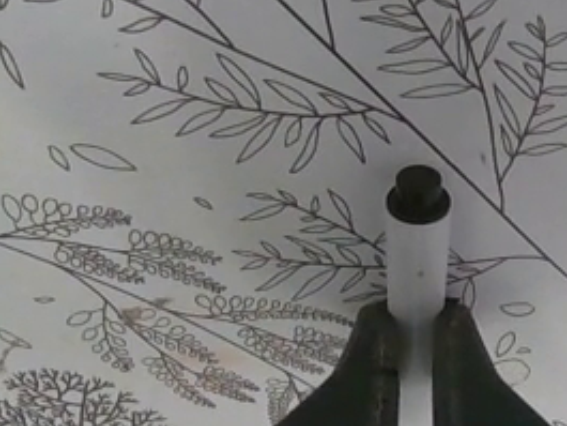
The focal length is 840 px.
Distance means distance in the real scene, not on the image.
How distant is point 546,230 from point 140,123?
2.61 inches

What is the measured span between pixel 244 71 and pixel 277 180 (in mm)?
19

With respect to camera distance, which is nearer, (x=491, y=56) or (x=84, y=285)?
(x=491, y=56)

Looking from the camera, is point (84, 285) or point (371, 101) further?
point (84, 285)

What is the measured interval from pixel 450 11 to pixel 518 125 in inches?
0.86

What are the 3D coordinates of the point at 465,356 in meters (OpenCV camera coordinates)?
(0.024, 0.019, 0.110)

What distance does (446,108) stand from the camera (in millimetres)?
121

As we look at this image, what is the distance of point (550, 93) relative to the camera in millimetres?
119

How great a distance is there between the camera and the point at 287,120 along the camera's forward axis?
12.4cm

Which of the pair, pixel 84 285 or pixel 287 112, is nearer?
pixel 287 112

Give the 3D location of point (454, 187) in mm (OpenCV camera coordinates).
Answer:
(27, -4, 130)

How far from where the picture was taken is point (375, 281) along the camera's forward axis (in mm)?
144

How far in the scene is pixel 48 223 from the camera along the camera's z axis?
0.138 metres

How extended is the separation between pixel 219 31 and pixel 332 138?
0.023m

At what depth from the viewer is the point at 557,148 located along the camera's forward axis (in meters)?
0.125

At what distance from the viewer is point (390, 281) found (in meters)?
0.137

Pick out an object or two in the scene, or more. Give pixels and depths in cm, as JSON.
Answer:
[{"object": "thin white pen", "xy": [418, 247], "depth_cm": 12.8}]

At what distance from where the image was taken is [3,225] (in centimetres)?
13.9
